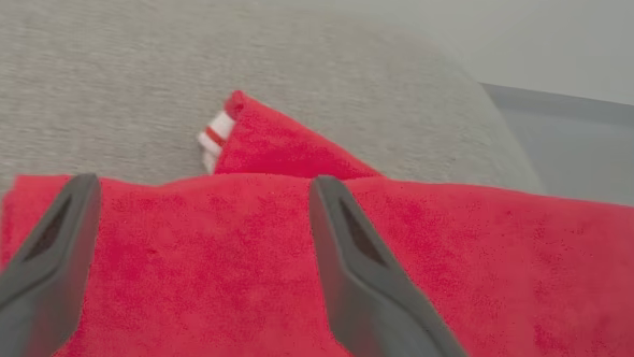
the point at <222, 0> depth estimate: 31.4 cm.
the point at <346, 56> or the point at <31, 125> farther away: The point at <346, 56>.
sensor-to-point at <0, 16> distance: 23.6 cm.
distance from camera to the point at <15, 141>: 20.0 cm.
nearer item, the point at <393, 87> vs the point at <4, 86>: The point at <4, 86>.
